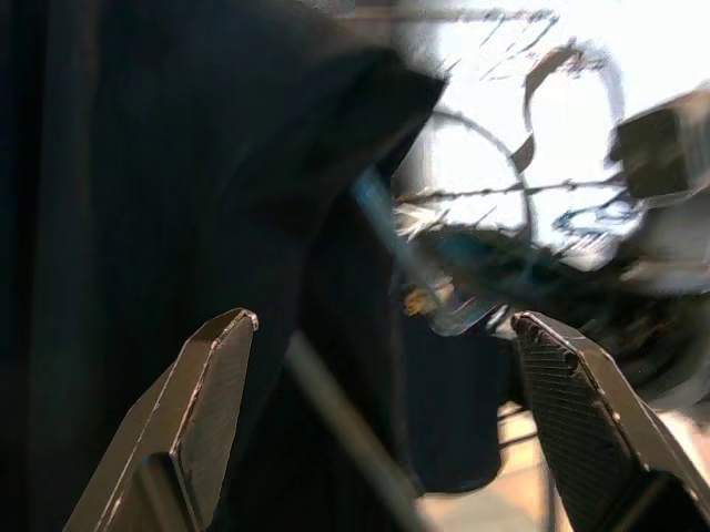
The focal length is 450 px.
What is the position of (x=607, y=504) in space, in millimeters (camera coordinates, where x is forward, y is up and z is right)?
(72, -39, 40)

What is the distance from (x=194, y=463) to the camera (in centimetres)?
7.4

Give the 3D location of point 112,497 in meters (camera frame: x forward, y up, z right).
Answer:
(0.061, -0.031, -0.033)

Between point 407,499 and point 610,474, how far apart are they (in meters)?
0.133

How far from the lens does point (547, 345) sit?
9.7 cm

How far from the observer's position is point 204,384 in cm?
7.8

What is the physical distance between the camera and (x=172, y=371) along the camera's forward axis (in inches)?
3.14

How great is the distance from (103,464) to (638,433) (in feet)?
0.266

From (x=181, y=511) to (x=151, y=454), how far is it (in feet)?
0.041

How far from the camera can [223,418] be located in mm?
88

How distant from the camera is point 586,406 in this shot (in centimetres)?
7.9

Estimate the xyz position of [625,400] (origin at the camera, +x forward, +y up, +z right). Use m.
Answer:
(0.074, -0.023, 0.044)

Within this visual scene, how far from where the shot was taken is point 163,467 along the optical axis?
0.067 m

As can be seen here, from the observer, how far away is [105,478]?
6.4 cm

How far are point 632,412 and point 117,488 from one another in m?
0.079

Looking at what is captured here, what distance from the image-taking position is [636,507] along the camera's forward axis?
66 mm

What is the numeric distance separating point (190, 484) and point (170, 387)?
1.6 centimetres
